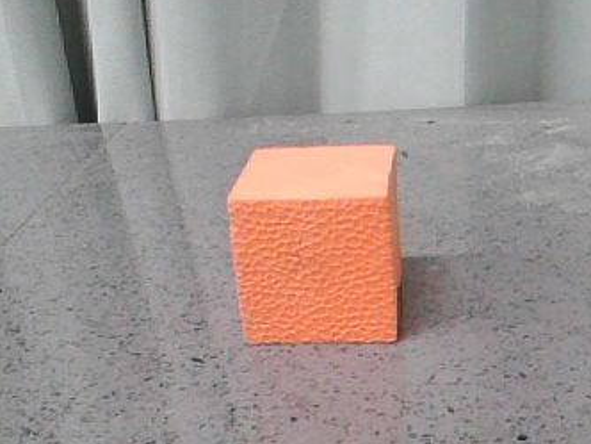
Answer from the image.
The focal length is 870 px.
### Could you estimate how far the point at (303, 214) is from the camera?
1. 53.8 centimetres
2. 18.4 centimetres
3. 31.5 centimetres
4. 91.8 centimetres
3

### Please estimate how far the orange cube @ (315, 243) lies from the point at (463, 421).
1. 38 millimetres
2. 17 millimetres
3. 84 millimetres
3

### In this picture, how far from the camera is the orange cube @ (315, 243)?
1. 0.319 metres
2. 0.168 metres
1

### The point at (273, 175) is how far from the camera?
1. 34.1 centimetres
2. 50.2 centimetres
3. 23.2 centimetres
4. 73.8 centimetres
1

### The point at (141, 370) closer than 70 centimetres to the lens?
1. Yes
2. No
1

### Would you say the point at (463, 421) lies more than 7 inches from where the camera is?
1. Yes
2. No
1

